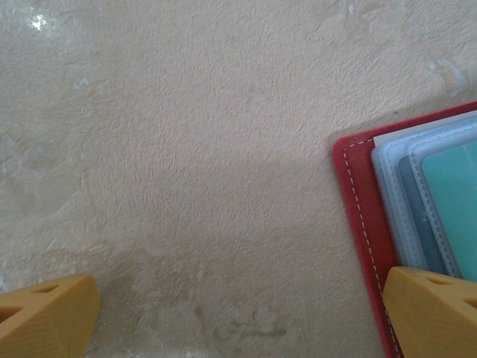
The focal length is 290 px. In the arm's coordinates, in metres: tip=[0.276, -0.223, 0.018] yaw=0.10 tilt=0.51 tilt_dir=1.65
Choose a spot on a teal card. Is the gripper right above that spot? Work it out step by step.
Teal card: pixel (456, 201)
Where the gripper would land: (237, 279)
Error right in the picture ≈ 0.063 m
Error up in the picture ≈ 0.027 m
Picture right, in the arm's axes = (cos(yaw), sin(yaw)) = (cos(0.10), sin(0.10)) = (0.995, 0.100)
Picture up, in the arm's axes = (-sin(yaw), cos(yaw)) = (-0.100, 0.995)
Move = error right * picture right + error up * picture up = 0.063 * (0.995, 0.100) + 0.027 * (-0.100, 0.995) = (0.060, 0.033) m
Target = tip + move = (0.276, -0.223) + (0.060, 0.033) = (0.336, -0.190) m
Length of the move = sqrt(0.060^2 + 0.033^2) = 0.068 m
Lined up (within 0.02 m)? 0.068 >= 0.02, so no
